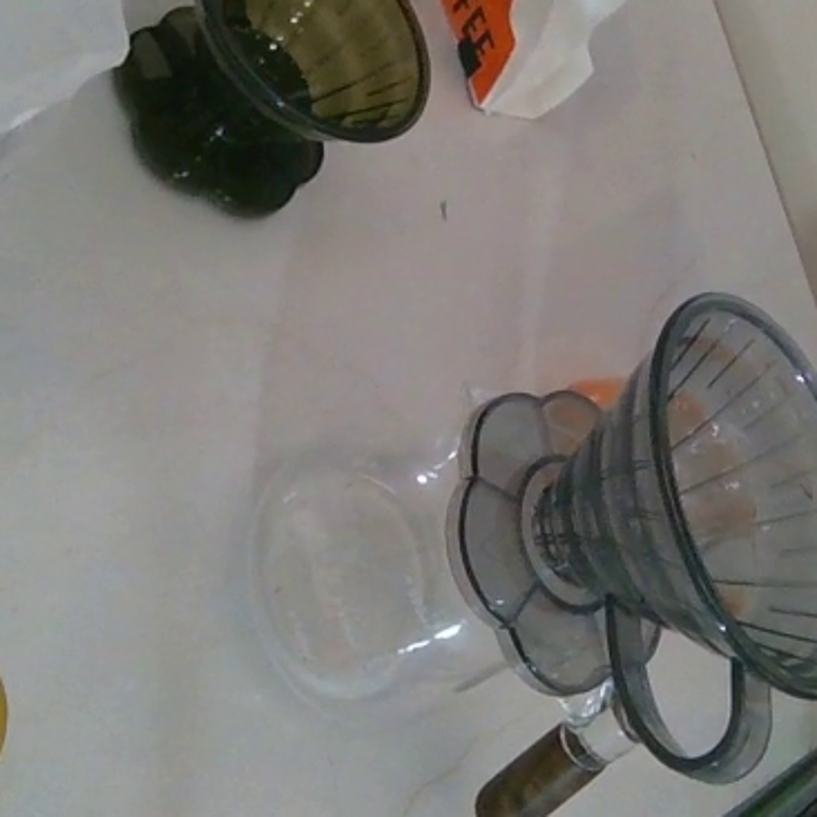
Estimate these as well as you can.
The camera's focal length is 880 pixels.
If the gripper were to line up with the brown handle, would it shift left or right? right
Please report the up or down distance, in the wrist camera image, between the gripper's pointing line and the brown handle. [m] down 0.179
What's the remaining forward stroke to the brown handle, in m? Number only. 0.134
